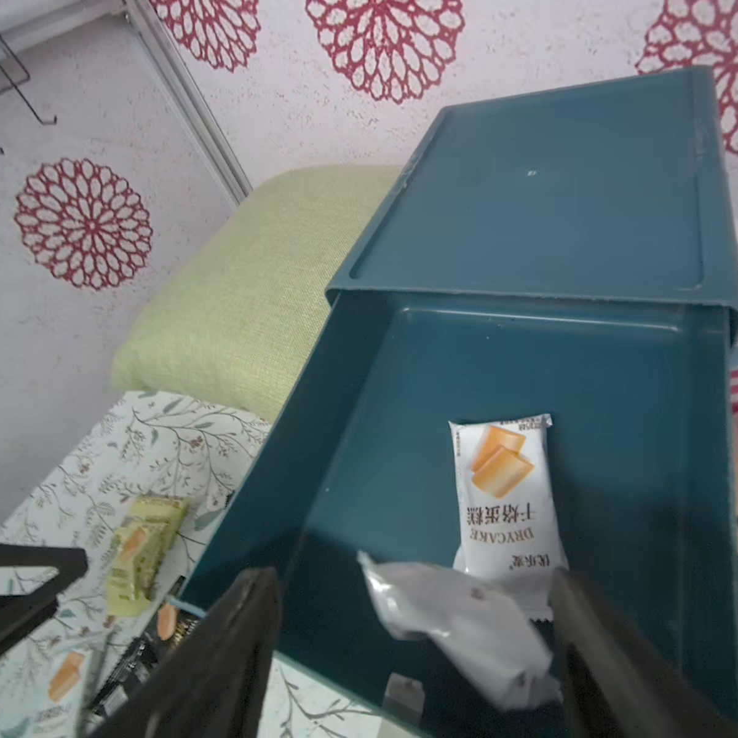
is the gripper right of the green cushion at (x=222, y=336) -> yes
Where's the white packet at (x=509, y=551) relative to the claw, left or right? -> Right.
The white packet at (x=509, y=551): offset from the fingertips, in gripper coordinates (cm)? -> You'd move 4.0 cm right, 5.8 cm down and 6.1 cm forward.
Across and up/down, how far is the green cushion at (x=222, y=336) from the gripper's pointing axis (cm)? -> You'd move 19.0 cm left and 7.3 cm down.
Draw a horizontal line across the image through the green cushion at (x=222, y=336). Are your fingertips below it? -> Yes.
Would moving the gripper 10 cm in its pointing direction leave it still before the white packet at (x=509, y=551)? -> no
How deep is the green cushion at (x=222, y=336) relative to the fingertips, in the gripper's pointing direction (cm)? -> It's 31.0 cm.
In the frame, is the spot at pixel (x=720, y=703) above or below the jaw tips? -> In the frame, the spot at pixel (x=720, y=703) is below the jaw tips.
